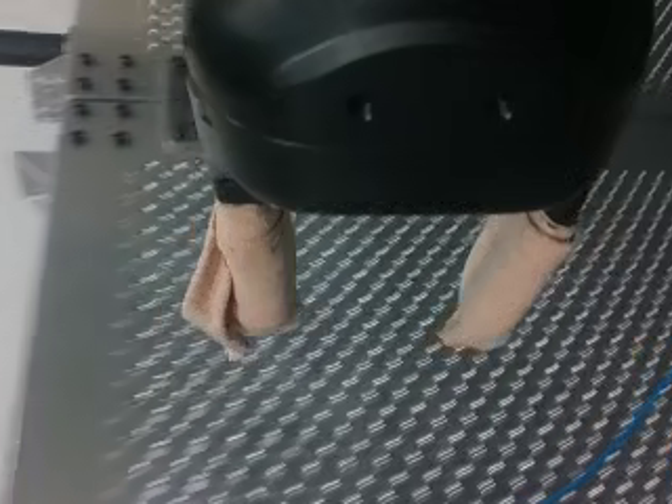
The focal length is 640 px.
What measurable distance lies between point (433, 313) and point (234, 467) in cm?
16.7

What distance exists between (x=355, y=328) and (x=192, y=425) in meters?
0.119

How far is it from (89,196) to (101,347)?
11.8 centimetres

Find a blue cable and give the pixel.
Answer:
(664,389)

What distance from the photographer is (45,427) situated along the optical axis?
0.337 m

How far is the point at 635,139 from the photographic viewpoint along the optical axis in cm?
59.6

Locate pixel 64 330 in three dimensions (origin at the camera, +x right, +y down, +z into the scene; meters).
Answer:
(-0.158, 0.046, 0.373)

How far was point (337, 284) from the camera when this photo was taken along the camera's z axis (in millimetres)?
431

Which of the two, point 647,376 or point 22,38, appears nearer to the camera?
point 647,376

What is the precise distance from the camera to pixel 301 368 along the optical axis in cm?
38.7

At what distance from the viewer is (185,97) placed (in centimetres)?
50.7

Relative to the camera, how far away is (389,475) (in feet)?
1.169

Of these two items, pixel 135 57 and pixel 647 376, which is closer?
pixel 647 376

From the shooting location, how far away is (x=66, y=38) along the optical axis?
0.534m

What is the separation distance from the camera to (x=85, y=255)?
408mm

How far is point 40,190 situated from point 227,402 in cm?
21.0

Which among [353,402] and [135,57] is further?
[135,57]

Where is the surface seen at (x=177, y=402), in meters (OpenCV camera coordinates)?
(-0.089, 0.085, 0.359)
